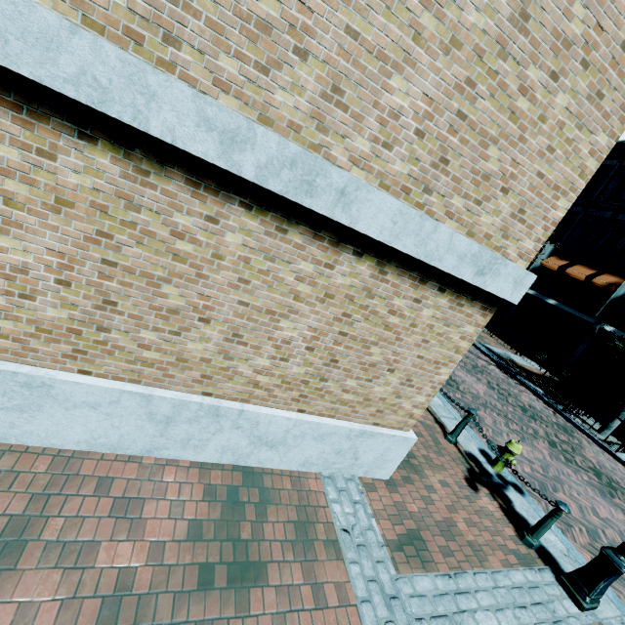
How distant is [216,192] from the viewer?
2.55m

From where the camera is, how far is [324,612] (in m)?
2.90

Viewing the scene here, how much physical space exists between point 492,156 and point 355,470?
420 centimetres

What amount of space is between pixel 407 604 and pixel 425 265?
11.7ft

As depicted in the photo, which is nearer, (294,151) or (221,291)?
(294,151)

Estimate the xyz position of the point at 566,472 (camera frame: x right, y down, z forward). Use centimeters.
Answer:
(652, 409, 801)

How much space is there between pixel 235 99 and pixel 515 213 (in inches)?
116

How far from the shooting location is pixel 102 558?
8.41 ft

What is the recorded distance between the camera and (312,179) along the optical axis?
2.58 metres

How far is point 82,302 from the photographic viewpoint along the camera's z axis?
106 inches

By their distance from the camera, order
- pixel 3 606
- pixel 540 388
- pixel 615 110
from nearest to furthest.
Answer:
1. pixel 3 606
2. pixel 615 110
3. pixel 540 388

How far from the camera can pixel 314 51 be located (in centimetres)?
228

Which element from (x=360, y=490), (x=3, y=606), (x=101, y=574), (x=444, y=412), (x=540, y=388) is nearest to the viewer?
(x=3, y=606)

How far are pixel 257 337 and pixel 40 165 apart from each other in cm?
214

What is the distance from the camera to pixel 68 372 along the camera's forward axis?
294cm

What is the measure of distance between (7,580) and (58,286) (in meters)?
2.17

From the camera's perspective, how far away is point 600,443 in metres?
10.9

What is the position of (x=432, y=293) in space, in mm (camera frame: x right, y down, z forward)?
(1351, -215, 3529)

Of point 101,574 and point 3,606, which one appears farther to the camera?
point 101,574

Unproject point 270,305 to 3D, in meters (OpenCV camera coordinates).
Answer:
(-0.42, -0.07, 3.12)

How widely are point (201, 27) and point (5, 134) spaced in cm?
149

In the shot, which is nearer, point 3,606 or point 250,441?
point 3,606

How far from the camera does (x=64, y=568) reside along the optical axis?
243cm
